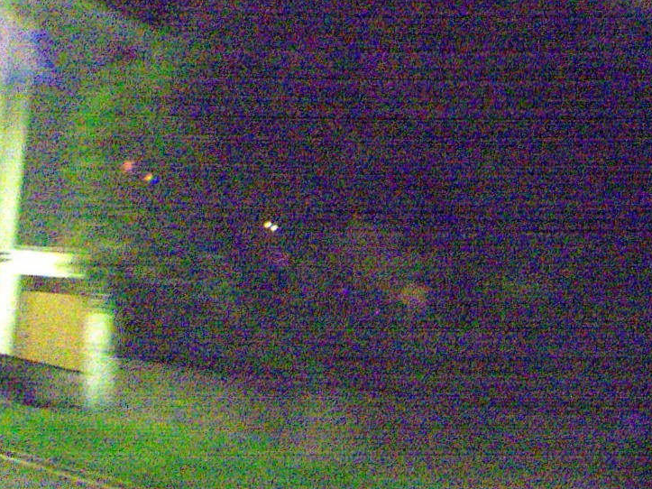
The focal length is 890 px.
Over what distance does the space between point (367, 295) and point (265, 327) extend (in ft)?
4.66

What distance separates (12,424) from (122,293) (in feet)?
7.65

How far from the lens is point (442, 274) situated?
28.6 feet

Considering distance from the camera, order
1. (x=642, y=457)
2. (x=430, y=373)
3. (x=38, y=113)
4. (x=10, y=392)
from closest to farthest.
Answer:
(x=642, y=457) → (x=430, y=373) → (x=10, y=392) → (x=38, y=113)

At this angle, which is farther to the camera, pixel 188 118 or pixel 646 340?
pixel 188 118

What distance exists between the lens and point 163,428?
430 inches

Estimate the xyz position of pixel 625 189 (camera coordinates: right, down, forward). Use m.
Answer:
(3.08, -0.57, 8.96)

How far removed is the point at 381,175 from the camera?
911 cm

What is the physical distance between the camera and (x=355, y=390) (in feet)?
31.1

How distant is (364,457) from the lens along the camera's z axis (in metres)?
9.16

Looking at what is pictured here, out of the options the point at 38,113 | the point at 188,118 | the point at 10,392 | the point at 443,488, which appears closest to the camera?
the point at 443,488

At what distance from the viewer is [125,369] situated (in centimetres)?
1197

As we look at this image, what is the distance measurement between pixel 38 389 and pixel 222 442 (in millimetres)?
3365

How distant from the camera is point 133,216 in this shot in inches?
448

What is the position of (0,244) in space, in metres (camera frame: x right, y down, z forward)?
(-5.87, 0.08, 17.82)

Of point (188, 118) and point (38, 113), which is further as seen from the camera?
point (38, 113)

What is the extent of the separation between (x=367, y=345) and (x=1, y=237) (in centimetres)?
1030

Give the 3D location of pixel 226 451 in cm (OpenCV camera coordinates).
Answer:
(-101, 205, 928)

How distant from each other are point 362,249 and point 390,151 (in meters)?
1.22

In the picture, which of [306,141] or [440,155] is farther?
[306,141]

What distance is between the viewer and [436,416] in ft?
28.6

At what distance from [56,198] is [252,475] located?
446 inches

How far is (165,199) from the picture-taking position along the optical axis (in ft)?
37.8
